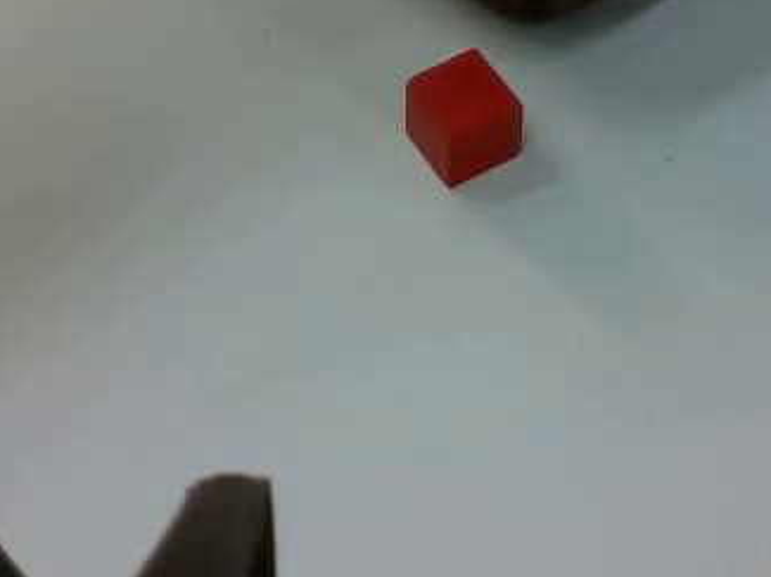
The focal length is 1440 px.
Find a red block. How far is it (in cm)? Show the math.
Position in the image: (461, 105)
Endpoints: (437, 65), (488, 167)
Size in pixels = √((488 - 437)² + (167 - 65)²) = 114 px
True size ≈ 3.8 cm
Depth = focal length × true size / size in pixels = 1440 × 3.8 / 114 = 48.0 cm
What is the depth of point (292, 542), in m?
0.411
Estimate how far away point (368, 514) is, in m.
0.415
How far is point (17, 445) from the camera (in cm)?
43.6
